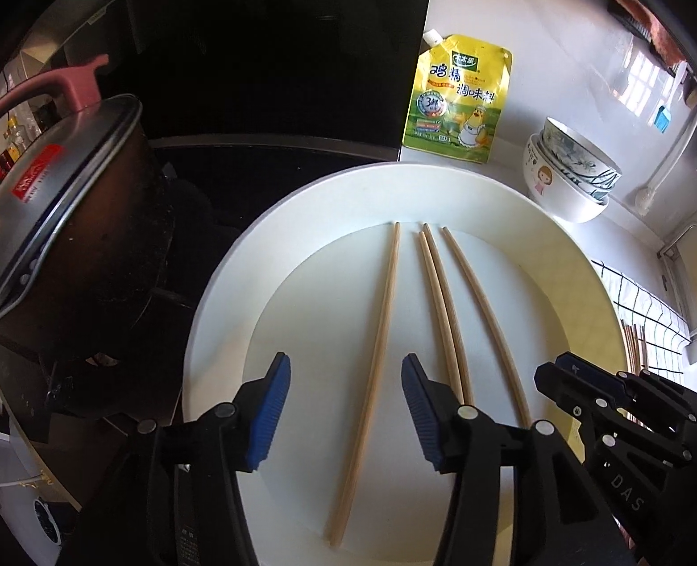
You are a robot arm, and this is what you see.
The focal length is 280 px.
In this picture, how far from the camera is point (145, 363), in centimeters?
The depth is 16 centimeters.
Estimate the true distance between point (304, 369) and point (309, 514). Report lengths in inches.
They're about 4 inches apart.
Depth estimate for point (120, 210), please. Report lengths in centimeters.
Point (120, 210) sits about 10 centimeters away.
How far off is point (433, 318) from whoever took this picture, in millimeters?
It's about 185 millimeters away.
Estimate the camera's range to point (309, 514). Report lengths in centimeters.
Close to 12 centimeters.
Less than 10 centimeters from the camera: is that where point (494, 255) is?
Nope
